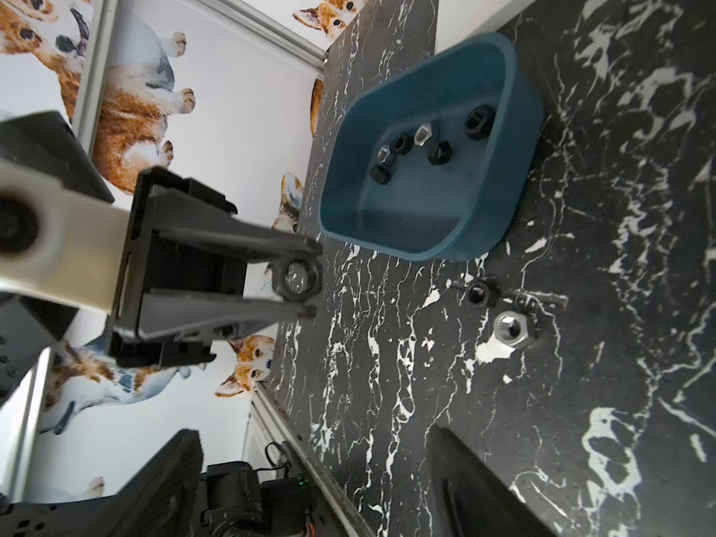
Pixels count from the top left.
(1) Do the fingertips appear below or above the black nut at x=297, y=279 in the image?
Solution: below
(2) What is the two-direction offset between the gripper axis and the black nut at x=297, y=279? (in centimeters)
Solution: left: 1.0; up: 1.9
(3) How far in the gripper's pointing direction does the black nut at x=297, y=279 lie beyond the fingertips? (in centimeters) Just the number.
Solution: 6.7
